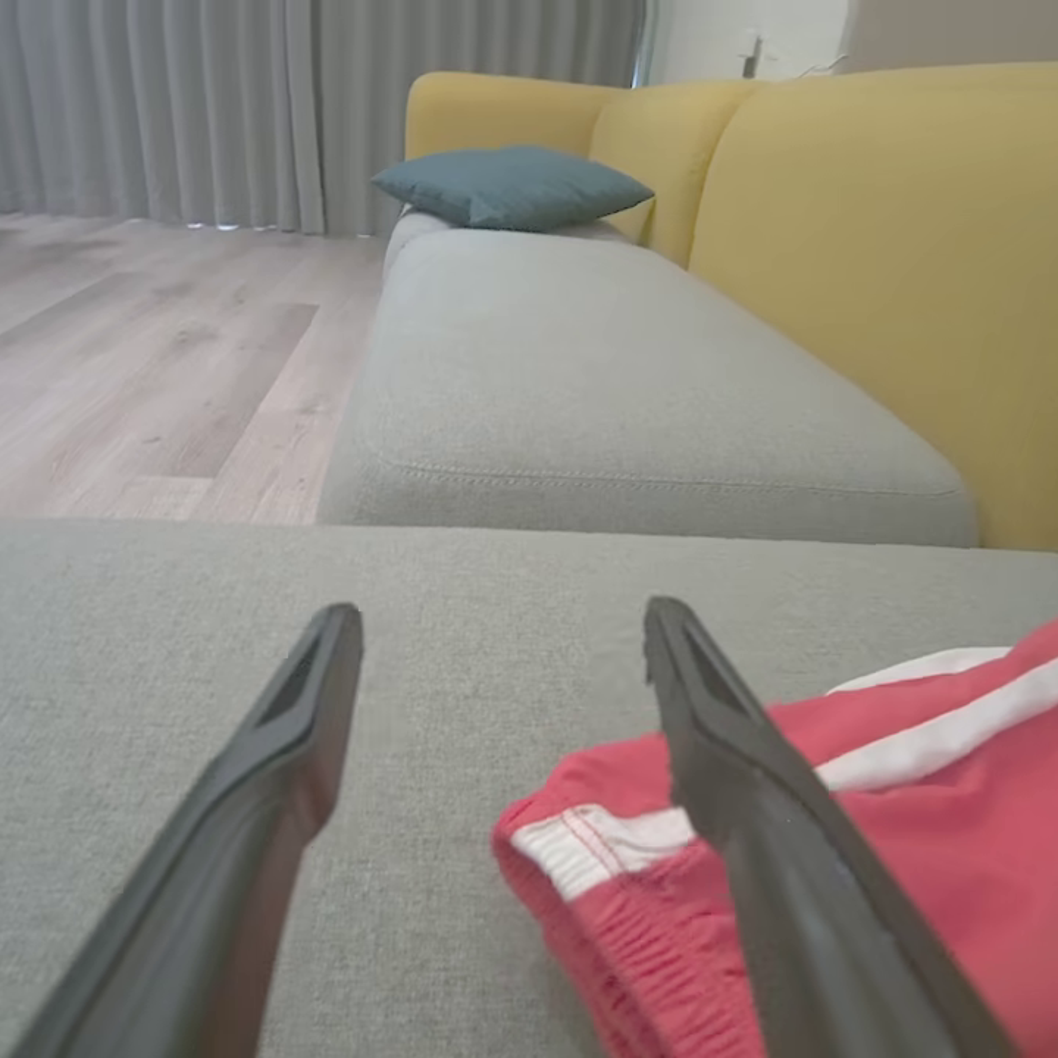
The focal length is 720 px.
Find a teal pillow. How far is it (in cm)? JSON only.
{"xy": [509, 187], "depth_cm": 149.8}
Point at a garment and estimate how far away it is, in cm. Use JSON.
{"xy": [1029, 867], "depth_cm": 18.0}
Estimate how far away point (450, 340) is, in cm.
74.6
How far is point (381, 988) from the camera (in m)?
0.181
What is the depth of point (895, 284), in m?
0.798
